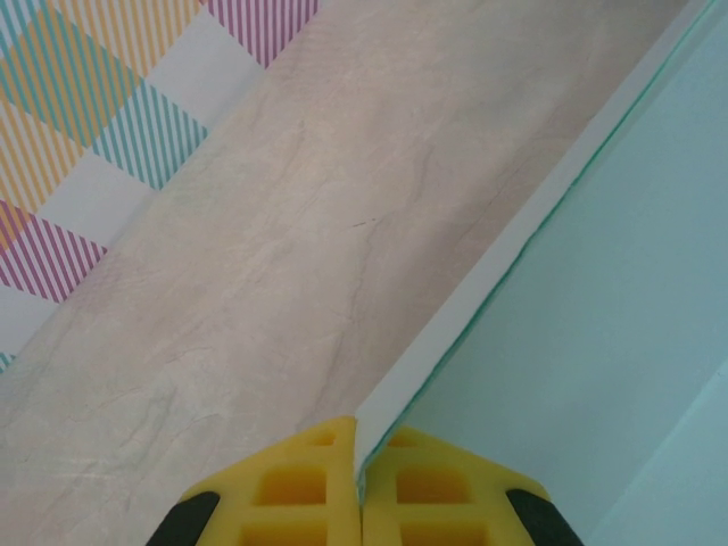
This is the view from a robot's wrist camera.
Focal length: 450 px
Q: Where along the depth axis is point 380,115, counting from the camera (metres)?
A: Roughly 0.332 m from the viewpoint.
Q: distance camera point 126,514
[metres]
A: Close to 0.315 m.
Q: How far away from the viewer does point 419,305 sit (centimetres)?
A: It's roughly 25.2 cm from the lens.
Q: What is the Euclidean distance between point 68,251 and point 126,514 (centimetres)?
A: Roughly 29.4 cm.
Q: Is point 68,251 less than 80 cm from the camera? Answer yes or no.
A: Yes.
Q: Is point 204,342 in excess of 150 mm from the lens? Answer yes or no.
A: Yes.
